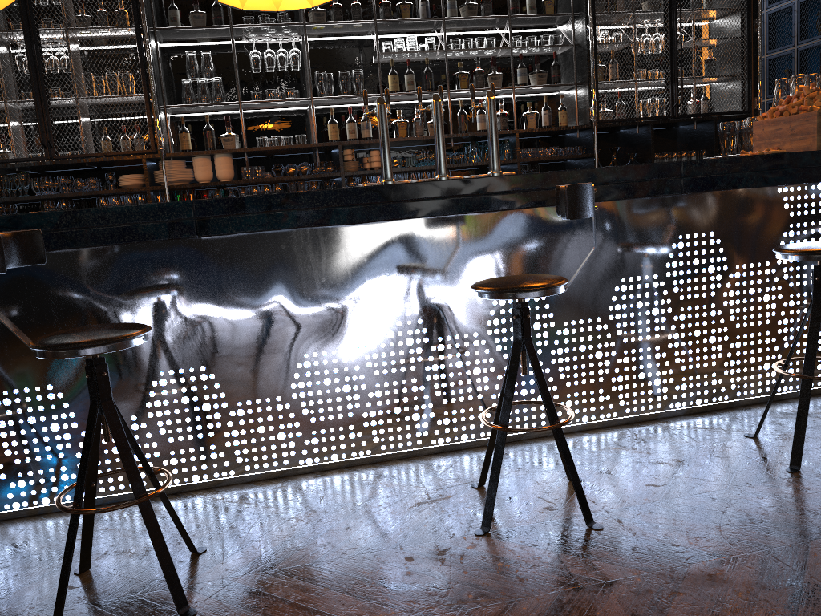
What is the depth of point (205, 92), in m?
5.579
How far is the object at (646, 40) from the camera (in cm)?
640.6
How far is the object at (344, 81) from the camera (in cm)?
581.9
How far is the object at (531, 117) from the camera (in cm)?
620.9
